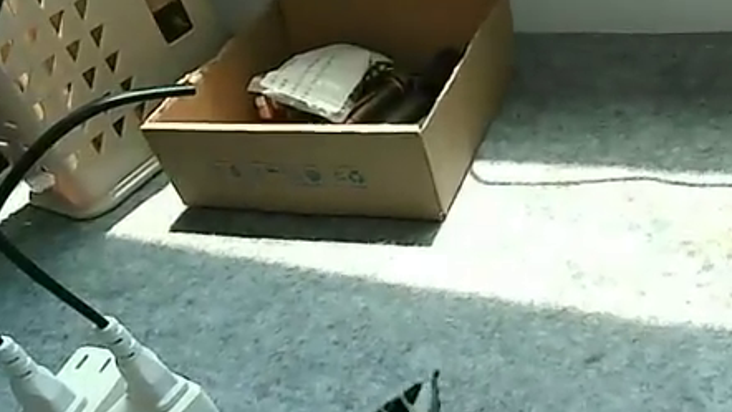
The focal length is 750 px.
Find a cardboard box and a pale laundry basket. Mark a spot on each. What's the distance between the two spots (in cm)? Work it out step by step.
Cardboard box: at (229, 161), depth ≈ 35.6 cm
Pale laundry basket: at (88, 28), depth ≈ 36.9 cm
Offset across the image ≈ 9.9 cm
Depth offset = 36.9 − 35.6 = 1.3 cm
Straight-line distance = √(offset across the image² + depth offset²) = √(9.9² + 1.3²) = 10.0 cm
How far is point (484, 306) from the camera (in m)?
0.300
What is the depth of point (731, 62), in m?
0.401
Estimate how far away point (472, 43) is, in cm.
36.6
